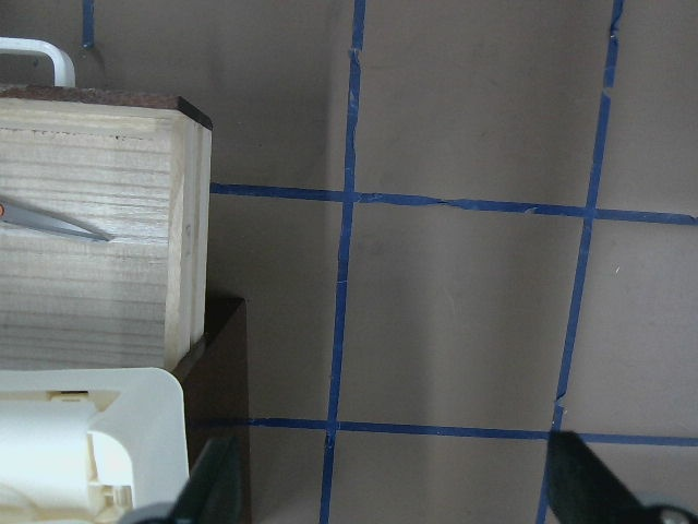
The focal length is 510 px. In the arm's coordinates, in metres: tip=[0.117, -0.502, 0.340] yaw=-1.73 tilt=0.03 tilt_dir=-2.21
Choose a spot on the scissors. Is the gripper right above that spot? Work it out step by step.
Scissors: at (13, 213)
Where the gripper would land: (355, 277)
Gap right in the image: about -0.253 m
Gap up in the image: about 0.072 m
Image right, in the arm's axes = (cos(yaw), sin(yaw)) = (cos(-1.73), sin(-1.73)) = (-0.159, -0.987)
Image up, in the arm's axes = (-sin(yaw), cos(yaw)) = (0.987, -0.159)
Move = gap right * image right + gap up * image up = -0.253 * (-0.159, -0.987) + 0.072 * (0.987, -0.159) = (0.111, 0.238) m
Goal = tip + move = (0.117, -0.502) + (0.111, 0.238) = (0.228, -0.264) m
Length of the move = sqrt(0.111^2 + 0.238^2) = 0.263 m
Lined up (within 0.02 m)? 0.263 >= 0.02, so no
